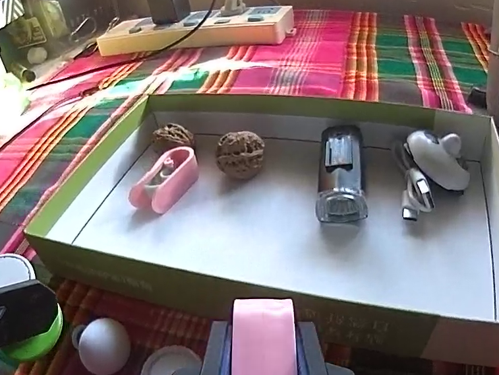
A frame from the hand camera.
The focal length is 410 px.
Q: Is the white mouse-shaped gadget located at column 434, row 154's pixel x-coordinate less than half the image width?
A: no
Q: If the white mouse-shaped gadget had to be moved to sit on the centre marker, should it go right or left?
A: left
